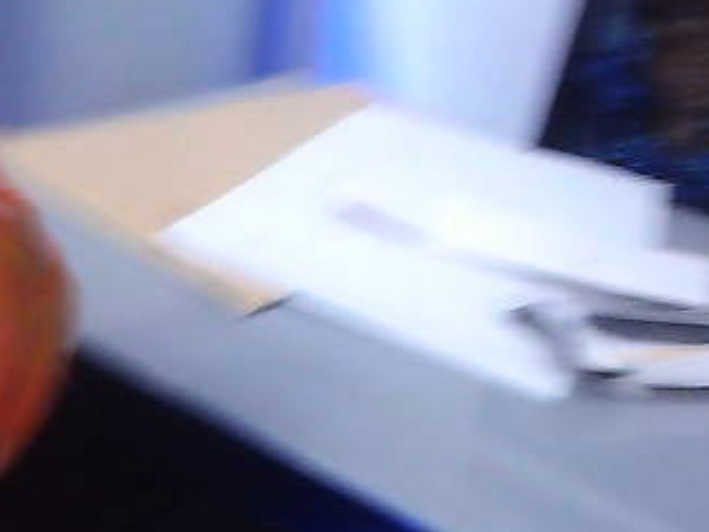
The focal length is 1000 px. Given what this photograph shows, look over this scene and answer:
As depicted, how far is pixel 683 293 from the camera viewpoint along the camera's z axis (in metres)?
0.35

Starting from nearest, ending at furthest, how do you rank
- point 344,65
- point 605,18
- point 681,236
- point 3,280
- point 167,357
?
point 3,280 → point 167,357 → point 681,236 → point 605,18 → point 344,65

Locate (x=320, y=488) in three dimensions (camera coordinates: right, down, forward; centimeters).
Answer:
(-0.8, 5.3, 23.6)

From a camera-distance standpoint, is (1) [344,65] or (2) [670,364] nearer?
(2) [670,364]

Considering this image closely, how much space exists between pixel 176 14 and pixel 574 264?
1.548 feet

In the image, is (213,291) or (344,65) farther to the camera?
(344,65)

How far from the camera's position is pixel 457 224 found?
0.38 metres

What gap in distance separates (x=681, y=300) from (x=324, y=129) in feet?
0.61

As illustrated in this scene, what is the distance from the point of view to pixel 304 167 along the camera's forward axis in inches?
16.05

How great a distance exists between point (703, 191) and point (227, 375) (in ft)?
1.40

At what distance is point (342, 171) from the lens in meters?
0.41

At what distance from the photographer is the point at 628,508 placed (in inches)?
9.62

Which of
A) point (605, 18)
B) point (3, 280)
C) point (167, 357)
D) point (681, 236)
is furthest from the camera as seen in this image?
point (605, 18)

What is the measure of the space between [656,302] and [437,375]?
9.8cm

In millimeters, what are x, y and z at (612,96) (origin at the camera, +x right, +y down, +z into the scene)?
(162, -106, 635)

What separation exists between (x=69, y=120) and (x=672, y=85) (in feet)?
1.30

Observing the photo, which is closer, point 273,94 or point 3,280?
point 3,280

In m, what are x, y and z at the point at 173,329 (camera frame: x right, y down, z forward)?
(-0.050, 0.018, 0.280)

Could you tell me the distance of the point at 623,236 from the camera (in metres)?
0.40

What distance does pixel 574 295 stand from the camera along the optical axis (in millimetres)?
337

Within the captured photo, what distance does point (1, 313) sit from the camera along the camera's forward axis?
0.17 m

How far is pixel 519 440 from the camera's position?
26.3 centimetres

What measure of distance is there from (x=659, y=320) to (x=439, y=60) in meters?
0.54
